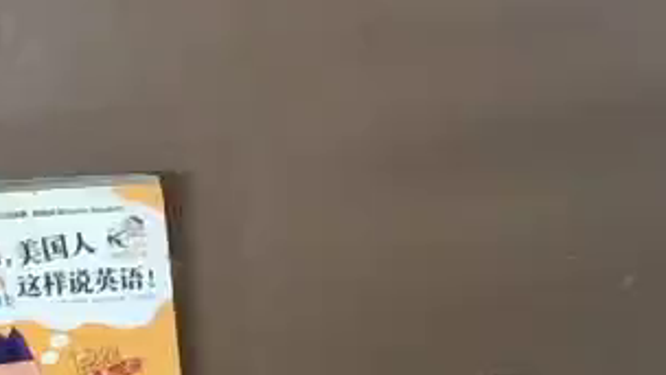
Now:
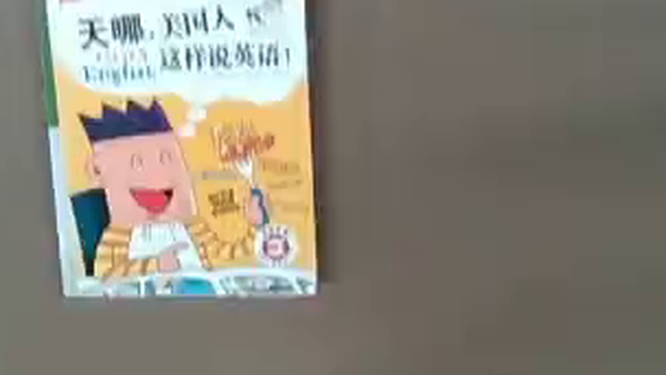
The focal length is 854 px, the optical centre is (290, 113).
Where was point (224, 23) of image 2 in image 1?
[84, 248]
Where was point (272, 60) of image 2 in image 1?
[136, 284]
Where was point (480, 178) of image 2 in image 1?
out of view
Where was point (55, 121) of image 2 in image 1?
out of view
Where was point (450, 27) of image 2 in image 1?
[318, 237]
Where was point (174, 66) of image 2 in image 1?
[33, 293]
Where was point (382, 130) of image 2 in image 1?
[254, 343]
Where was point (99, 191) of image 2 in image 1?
out of view
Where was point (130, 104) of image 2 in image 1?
out of view
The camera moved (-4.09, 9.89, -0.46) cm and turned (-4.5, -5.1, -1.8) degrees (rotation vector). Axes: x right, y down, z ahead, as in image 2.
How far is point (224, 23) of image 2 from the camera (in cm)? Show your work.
Same point in image 1: (84, 248)
Lens distortion: small
With the camera's turn undone = (84, 248) rotated by (4.5, 5.1, 1.8) degrees = (161, 173)
Parallax in y = 173 - 23 = 150 px
Pixels from centre = 173 - 113 = 60 px
Depth = (focal length * move down - pixels from centre * move ahead) / parallax = (854 * 9.89 - 60 * (-0.46)) / 150 = (8446.06 - (-27.6)) / 150 = 8473.66 / 150 = 56.5 cm
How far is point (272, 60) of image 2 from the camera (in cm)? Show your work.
Same point in image 1: (136, 284)
Lens distortion: small
With the camera's turn undone = (136, 284) rotated by (4.5, 5.1, 1.8) degrees = (211, 210)
Parallax in y = 210 - 60 = 150 px
Pixels from centre = 210 - 113 = 97 px
Depth = (focal length * move down - pixels from centre * move ahead) / parallax = (854 * 9.89 - 97 * (-0.46)) / 150 = (8446.06 - (-44.62)) / 150 = 8490.68 / 150 = 56.6 cm
